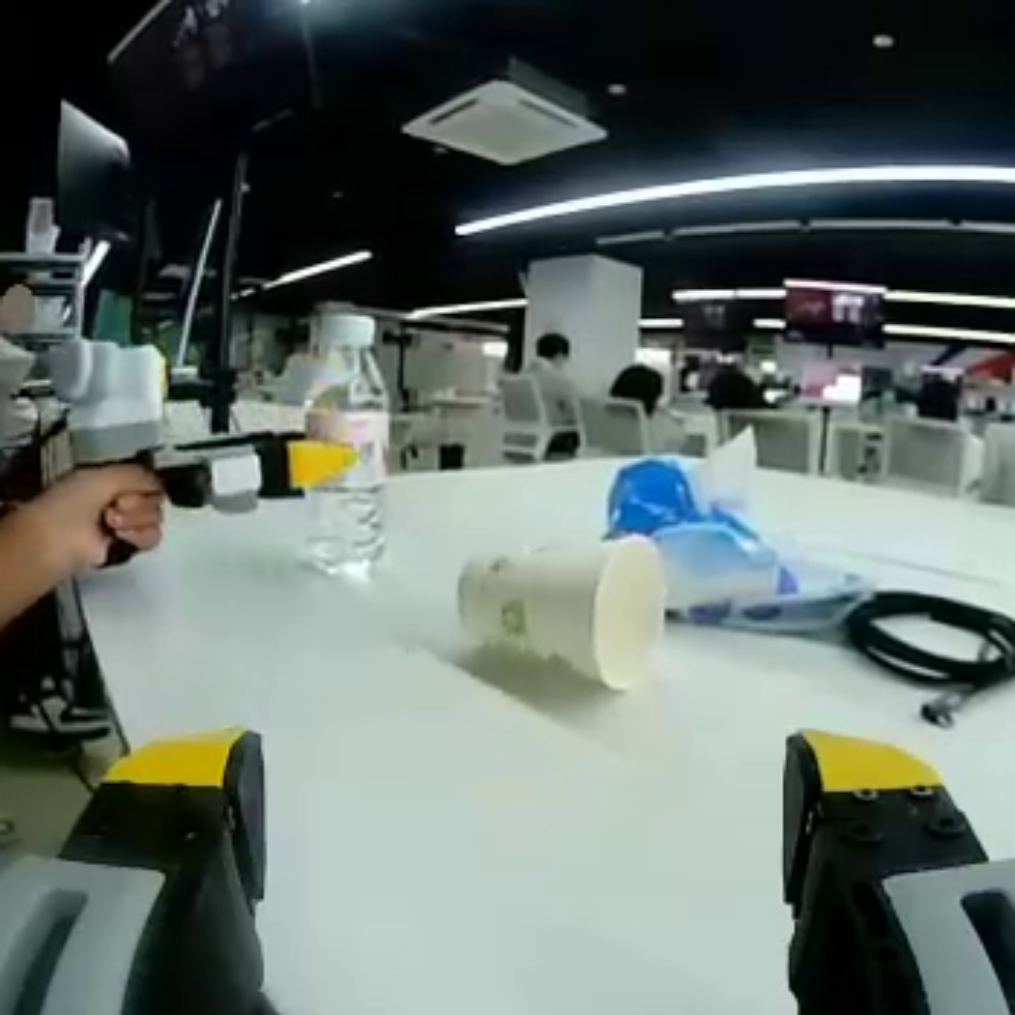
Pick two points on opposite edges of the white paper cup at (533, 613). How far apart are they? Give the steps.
Physical span ~ 10.1 cm
Edge pixels: (462, 613), (662, 613)
Span in the image = 662 - 462 = 200 px
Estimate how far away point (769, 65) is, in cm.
281.3
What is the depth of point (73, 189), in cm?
120.7
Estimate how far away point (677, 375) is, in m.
5.056
